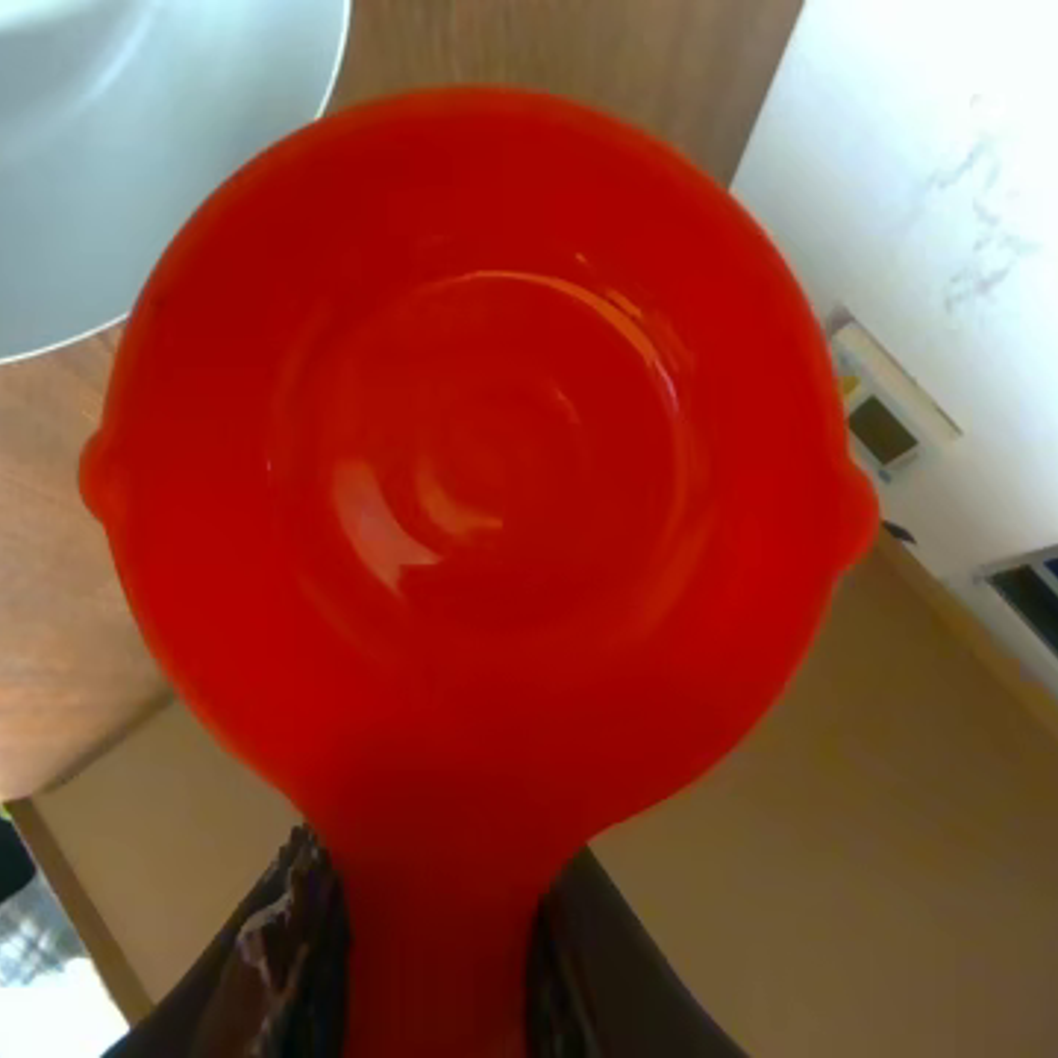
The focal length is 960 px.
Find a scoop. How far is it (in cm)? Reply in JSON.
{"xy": [477, 495], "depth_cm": 9.4}
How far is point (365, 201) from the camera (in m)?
0.086
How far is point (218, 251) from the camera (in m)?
0.083
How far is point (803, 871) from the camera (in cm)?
86.5
